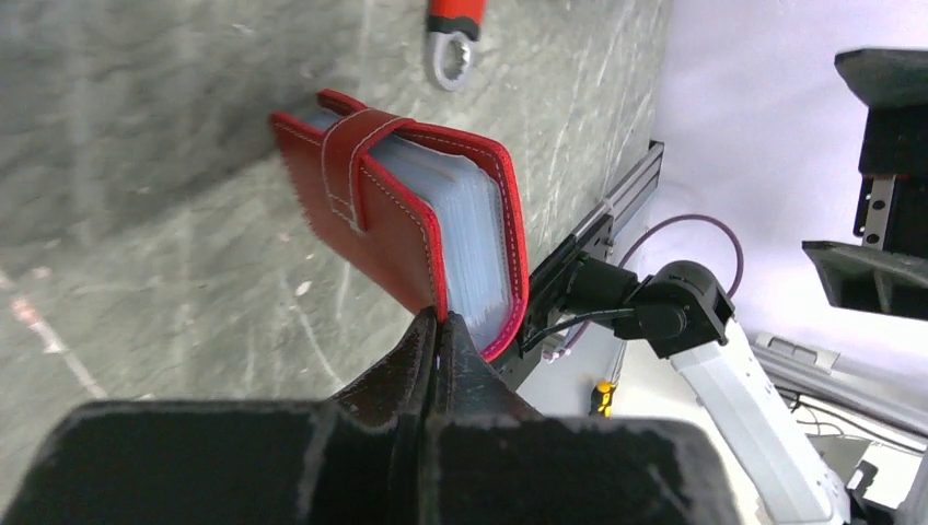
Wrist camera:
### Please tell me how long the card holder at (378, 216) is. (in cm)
11.0

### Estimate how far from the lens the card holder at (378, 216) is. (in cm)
14.5

